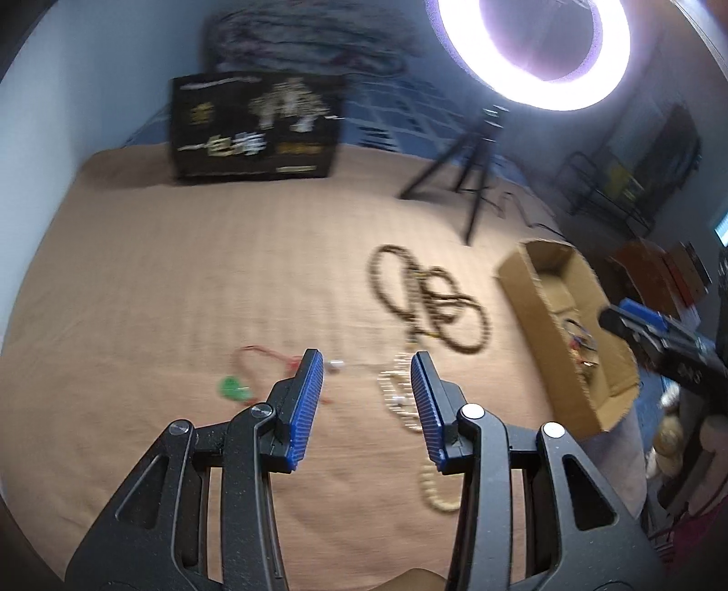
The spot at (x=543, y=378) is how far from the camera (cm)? 27.2 centimeters
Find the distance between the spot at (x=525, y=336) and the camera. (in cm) 30.6 centimeters
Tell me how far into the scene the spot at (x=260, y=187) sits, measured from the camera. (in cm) 34.6 centimeters
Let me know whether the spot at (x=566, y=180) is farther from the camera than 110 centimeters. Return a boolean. true
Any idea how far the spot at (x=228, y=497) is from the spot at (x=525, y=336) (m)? 0.350 meters
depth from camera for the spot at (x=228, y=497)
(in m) 0.041 meters
